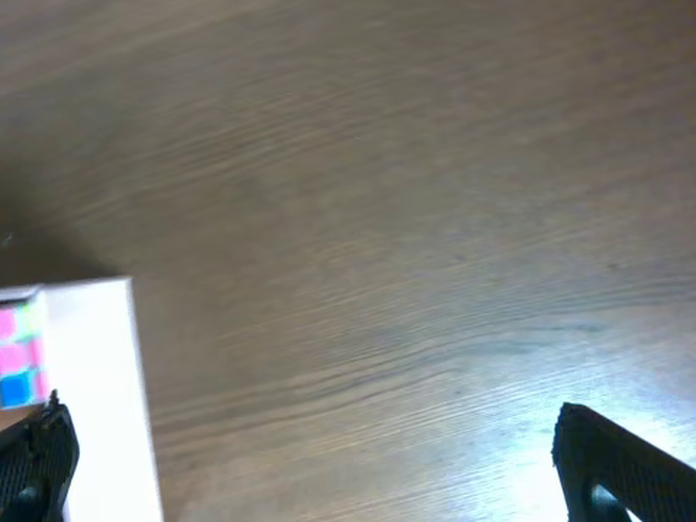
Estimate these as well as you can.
Q: In this picture, how far from the camera is the spot at [519, 495]? (in inches)
A: about 12.9 inches
Q: how far is it the spot at [695, 131] to the spot at [516, 81]
(in inches)
A: about 4.7 inches
Q: Given 8 inches, is the spot at [152, 119] nearer the camera than that? (yes/no)
A: no
Q: Is the camera more than 10 inches away from the spot at [695, 131]? (yes/no)
A: yes
Q: I'm wondering how far the spot at [200, 479] is from the spot at [519, 495]. (in inches)
A: about 8.5 inches
Q: How far is the spot at [152, 119] to the spot at [400, 210]? (in inches)
A: about 7.1 inches
